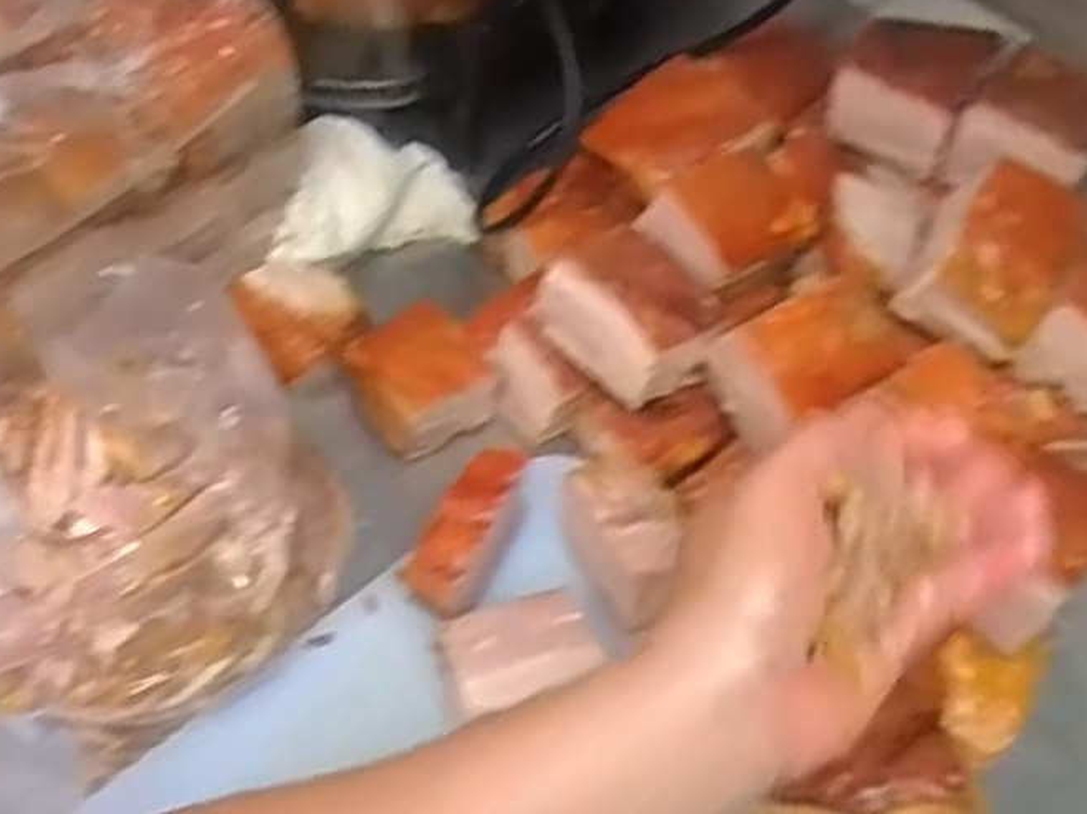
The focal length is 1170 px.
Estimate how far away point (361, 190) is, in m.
0.756
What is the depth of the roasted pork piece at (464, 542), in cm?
57.5
